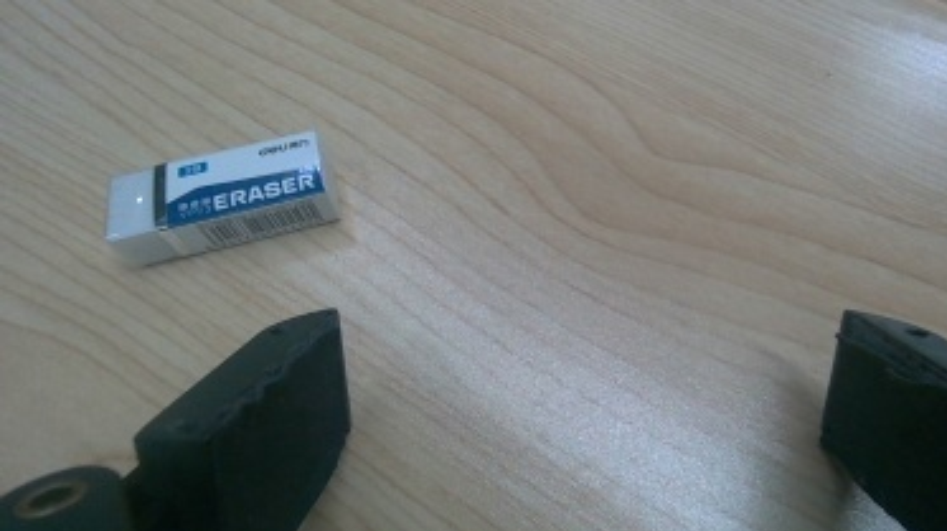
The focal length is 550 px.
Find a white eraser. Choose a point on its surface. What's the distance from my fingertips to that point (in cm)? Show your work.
Where the fingertips would meet: at (580, 336), depth ≈ 11.2 cm
White eraser: at (219, 199), depth ≈ 11.1 cm
Ahead = object depth − fingertip depth = 11.1 − 11.2 = -0.1 cm
Right of the fingertips ≈ -7.3 cm
Down from the fingertips ≈ -2.8 cm
Total distance = √(ahead² + right² + down²) = √((-0.1)² + (-7.3)² + (-2.8)²) = 7.8 cm
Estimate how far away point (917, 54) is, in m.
0.147
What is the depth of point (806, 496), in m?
0.096
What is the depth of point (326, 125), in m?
0.135
